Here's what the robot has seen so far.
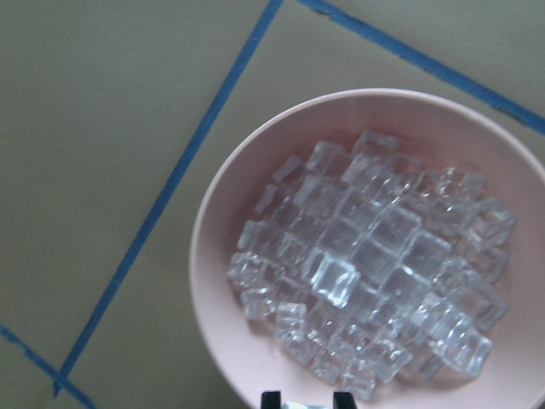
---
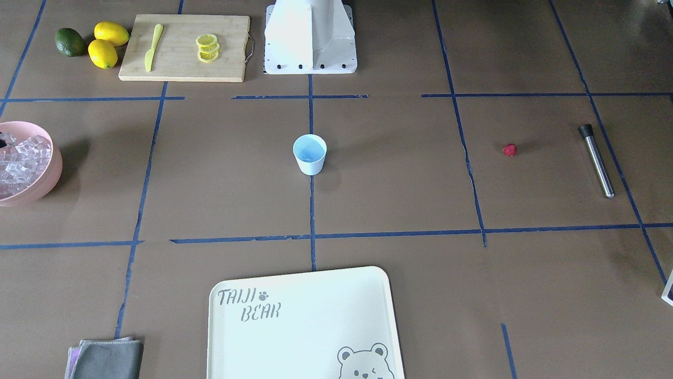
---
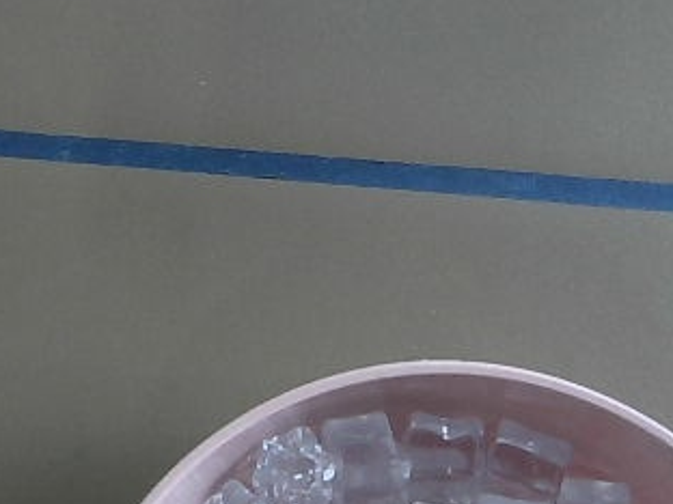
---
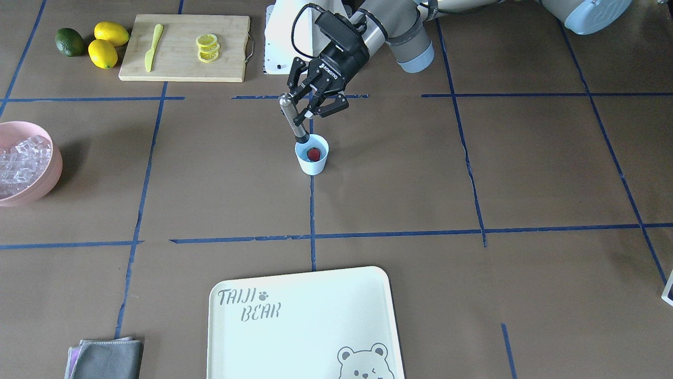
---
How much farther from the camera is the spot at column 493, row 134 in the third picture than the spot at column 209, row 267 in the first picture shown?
121mm

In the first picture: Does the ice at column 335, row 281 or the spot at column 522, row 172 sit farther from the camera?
The ice at column 335, row 281

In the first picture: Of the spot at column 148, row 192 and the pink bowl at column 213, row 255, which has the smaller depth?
The pink bowl at column 213, row 255

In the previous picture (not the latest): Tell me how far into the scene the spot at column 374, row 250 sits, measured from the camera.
About 363mm

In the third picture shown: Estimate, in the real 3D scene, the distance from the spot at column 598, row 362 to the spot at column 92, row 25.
About 223mm

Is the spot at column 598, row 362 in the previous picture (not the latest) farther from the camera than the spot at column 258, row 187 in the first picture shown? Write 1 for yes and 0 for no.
1

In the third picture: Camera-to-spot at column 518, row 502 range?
About 305mm

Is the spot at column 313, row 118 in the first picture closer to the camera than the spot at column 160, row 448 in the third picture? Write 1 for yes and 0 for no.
1

